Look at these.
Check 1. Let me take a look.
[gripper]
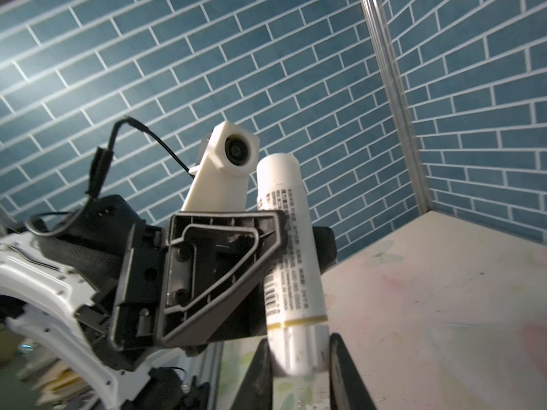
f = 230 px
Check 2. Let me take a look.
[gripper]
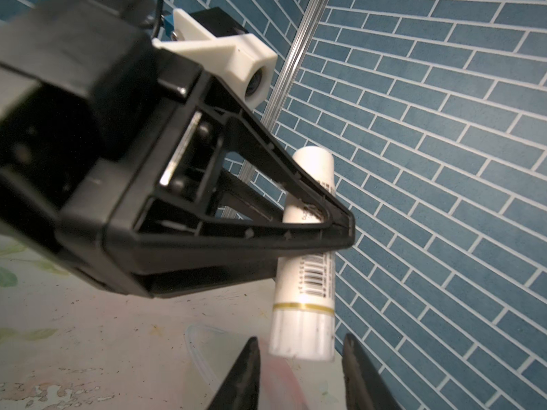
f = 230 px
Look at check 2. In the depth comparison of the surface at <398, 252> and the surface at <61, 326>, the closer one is the surface at <61, 326>.
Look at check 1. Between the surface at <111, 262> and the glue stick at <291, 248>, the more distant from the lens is the surface at <111, 262>.
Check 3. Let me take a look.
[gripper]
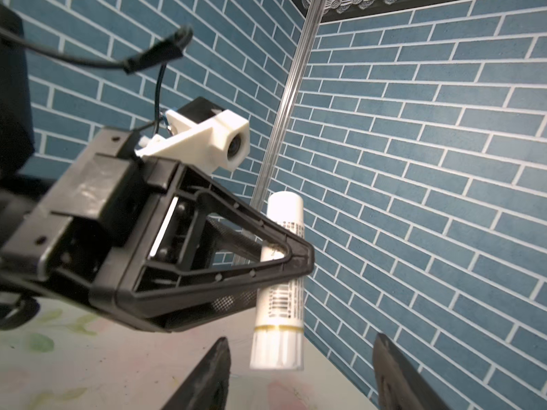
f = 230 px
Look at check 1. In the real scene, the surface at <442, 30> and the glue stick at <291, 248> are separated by 612 millimeters, point to point.
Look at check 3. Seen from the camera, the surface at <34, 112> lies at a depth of 471 millimeters.
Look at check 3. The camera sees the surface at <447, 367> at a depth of 408 millimeters.
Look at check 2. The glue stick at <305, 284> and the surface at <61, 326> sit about 421 millimeters from each other.
